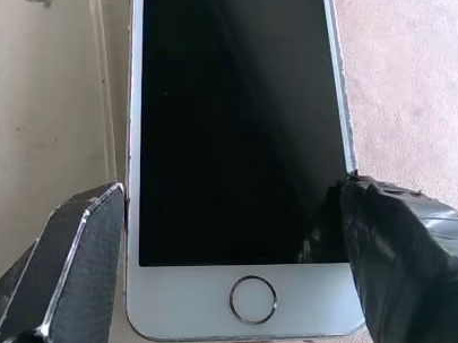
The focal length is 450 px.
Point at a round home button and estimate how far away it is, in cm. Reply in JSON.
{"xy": [253, 298], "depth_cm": 9.6}
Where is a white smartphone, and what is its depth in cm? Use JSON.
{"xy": [241, 142], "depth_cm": 10.8}
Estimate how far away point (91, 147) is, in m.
0.121
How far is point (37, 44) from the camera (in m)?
0.131
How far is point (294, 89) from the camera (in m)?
0.115
